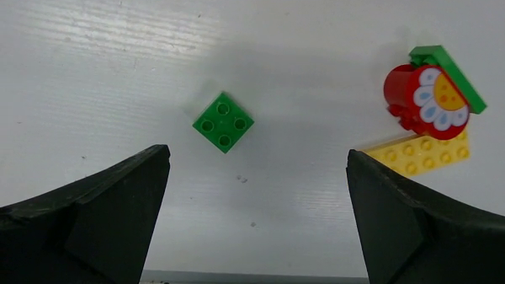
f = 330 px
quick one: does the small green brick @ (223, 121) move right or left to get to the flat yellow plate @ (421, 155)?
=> right
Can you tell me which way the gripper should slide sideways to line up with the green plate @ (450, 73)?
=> right
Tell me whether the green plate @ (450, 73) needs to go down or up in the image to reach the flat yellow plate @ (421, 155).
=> down
